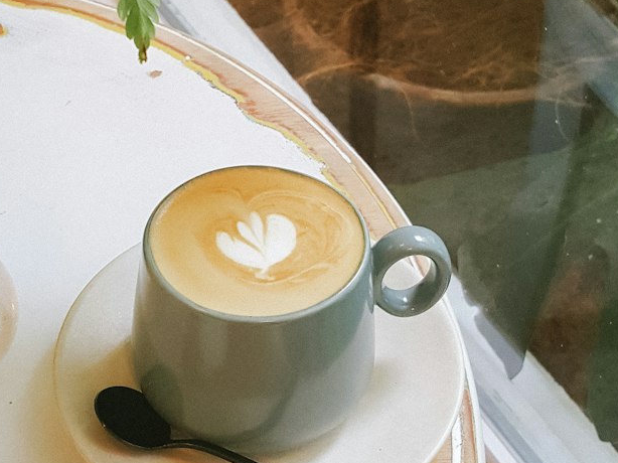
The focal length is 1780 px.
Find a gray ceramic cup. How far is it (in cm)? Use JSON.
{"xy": [273, 352], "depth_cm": 61.9}
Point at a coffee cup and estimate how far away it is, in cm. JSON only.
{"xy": [266, 306], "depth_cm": 62.2}
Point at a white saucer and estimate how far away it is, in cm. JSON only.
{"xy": [327, 462], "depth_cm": 66.2}
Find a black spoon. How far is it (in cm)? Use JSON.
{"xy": [157, 433], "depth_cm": 65.8}
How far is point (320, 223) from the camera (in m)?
0.658
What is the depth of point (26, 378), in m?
0.719
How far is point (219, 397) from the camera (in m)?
0.638
